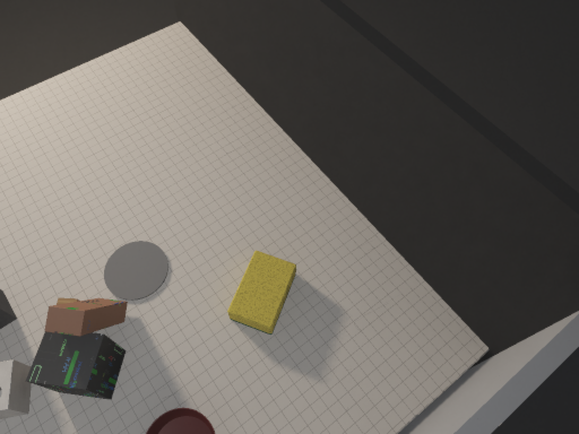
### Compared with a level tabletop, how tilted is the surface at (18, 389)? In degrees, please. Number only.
90

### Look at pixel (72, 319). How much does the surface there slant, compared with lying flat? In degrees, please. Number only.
23

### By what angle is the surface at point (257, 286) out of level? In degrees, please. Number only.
0

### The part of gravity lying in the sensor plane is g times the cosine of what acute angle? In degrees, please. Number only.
61

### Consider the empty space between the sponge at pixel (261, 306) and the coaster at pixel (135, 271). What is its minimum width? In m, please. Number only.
0.118

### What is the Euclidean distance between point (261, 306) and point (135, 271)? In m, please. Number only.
0.213

